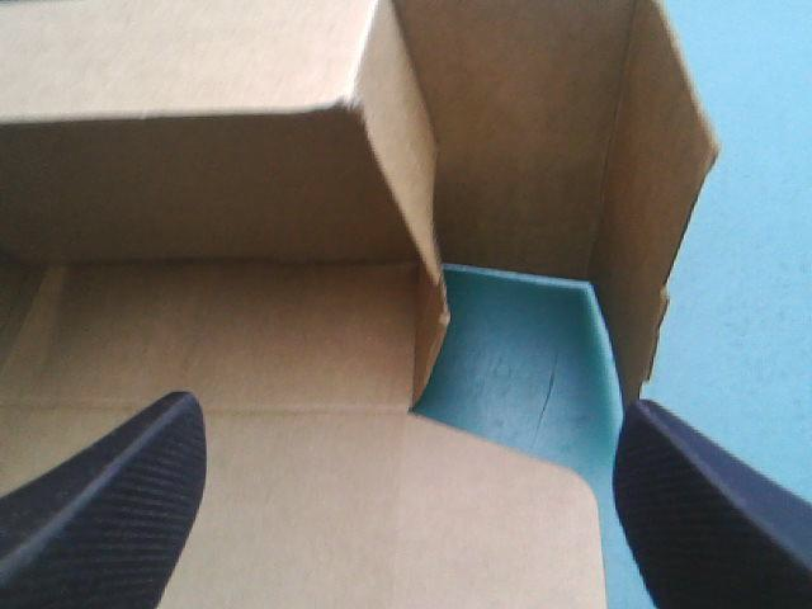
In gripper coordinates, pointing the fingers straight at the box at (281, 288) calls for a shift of 0.08 metres to the left and 0.08 metres down.
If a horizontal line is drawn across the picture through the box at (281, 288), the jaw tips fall below it.
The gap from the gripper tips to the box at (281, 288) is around 0.30 metres.
